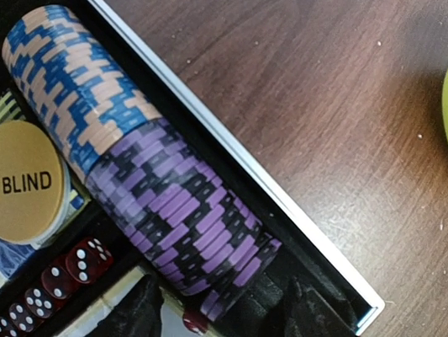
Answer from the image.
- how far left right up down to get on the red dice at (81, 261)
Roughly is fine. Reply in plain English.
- That's 6 cm left and 0 cm up.
